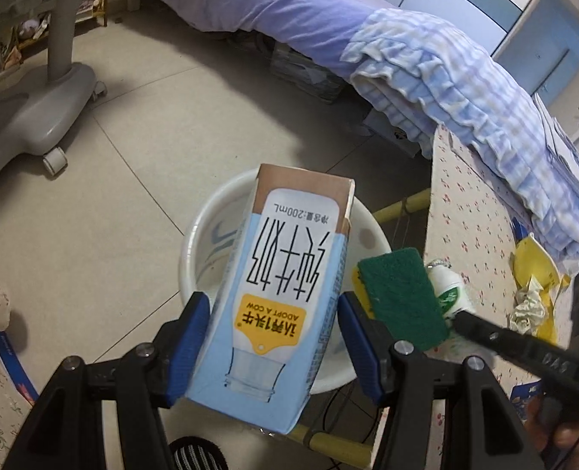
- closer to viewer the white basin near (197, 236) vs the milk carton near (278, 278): the milk carton
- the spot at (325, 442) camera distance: 9.9 inches
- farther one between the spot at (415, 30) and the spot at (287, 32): the spot at (287, 32)
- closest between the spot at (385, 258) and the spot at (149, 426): the spot at (149, 426)
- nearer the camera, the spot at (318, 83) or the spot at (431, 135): the spot at (431, 135)
